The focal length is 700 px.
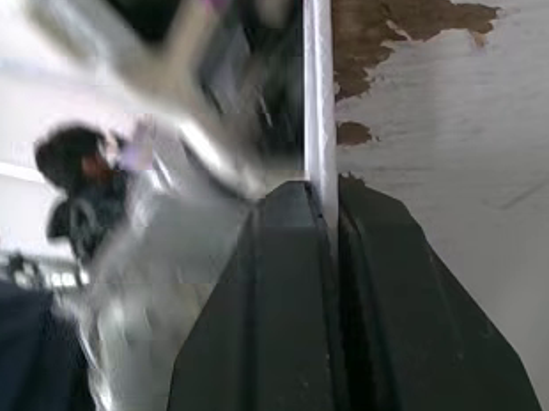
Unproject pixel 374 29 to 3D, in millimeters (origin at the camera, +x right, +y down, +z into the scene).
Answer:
(17, -30, 118)

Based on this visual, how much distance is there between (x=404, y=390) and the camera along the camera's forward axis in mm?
64

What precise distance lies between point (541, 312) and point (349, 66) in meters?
0.049

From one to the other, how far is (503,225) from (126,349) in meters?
0.210

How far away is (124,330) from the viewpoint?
11.43 inches

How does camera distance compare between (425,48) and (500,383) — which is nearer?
(500,383)

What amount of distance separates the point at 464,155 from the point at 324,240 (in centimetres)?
4.6

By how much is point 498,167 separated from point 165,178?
0.172 metres

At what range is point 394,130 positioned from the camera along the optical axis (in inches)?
4.53

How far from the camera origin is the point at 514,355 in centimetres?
6.9

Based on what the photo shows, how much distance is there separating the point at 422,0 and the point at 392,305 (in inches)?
2.72

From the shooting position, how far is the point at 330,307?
7.2cm

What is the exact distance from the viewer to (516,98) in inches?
4.60

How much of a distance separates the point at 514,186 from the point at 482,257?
1.3 centimetres

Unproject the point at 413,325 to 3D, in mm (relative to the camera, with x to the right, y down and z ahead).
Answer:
(13, 11, 69)

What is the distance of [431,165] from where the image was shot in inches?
4.52

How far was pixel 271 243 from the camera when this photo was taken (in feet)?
0.254

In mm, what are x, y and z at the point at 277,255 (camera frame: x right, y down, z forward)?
(0, 5, 76)

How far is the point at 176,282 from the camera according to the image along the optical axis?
285 millimetres
